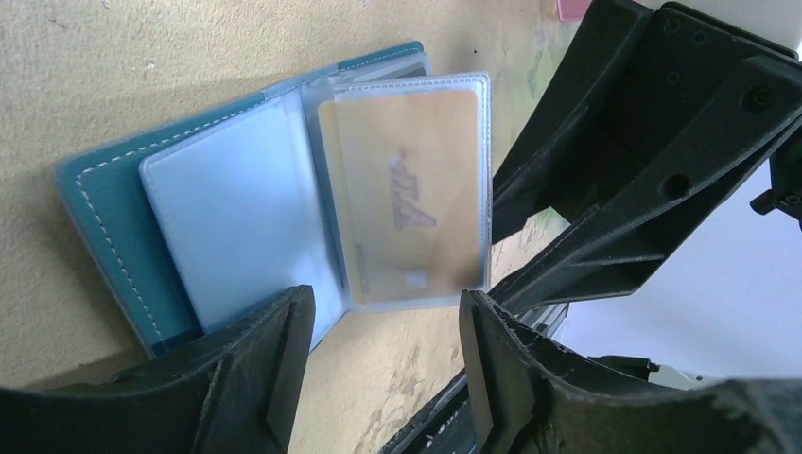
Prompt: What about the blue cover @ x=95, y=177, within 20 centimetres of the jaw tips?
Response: Yes

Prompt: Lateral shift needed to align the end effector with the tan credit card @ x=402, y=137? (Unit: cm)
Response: Right by 0.6 centimetres

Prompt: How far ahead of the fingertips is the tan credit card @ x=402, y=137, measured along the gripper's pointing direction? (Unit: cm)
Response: 3.0 centimetres

